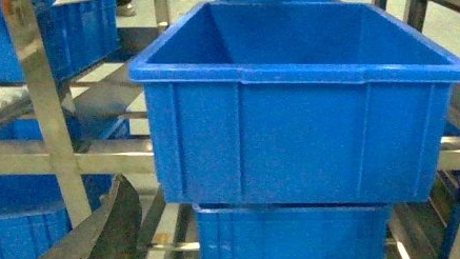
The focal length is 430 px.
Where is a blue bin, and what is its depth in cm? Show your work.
Position in the image: (300, 107)
Edges: (146, 100), (450, 100)
Size in pixels = 450 - 146 = 304 px
Actual size ≈ 32.8 cm
Distance = focal length · actual size / size in pixels = 430 · 32.8 / 304 = 46.4 cm
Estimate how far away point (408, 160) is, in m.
0.494
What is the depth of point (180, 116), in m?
0.461
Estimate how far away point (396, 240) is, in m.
1.112
